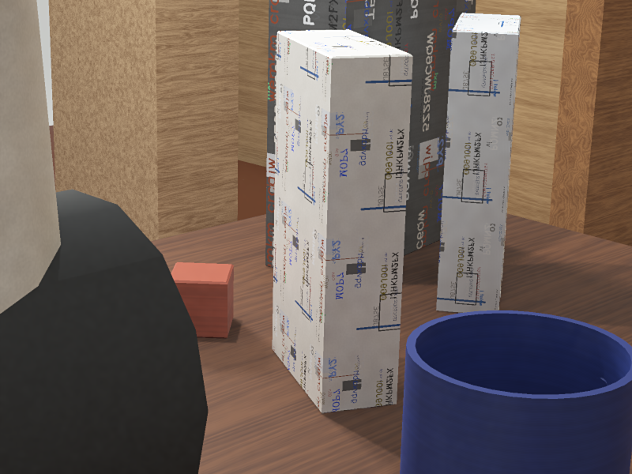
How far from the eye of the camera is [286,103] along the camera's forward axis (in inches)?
24.57

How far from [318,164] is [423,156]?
10.70 inches

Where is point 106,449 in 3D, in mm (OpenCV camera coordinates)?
(-47, 47, 279)

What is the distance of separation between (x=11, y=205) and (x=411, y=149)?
57.6cm

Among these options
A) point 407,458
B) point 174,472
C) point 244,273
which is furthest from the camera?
point 244,273

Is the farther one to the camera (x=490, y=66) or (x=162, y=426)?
(x=490, y=66)

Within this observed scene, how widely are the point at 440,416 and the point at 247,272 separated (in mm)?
422

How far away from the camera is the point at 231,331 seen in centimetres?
70.7

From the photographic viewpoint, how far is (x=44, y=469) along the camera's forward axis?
0.881 feet

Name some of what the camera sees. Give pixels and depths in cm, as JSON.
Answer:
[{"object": "block", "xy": [207, 296], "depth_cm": 68.8}]

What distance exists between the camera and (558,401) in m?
0.38

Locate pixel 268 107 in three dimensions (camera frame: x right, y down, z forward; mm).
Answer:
(-30, -82, 788)

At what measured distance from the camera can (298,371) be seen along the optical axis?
63.7 cm

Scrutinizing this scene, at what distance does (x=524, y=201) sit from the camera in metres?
4.20

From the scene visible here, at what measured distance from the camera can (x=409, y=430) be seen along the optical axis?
1.348 feet

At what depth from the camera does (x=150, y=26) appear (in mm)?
3171

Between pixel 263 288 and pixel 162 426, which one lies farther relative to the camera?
pixel 263 288

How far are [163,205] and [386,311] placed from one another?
8.998 ft
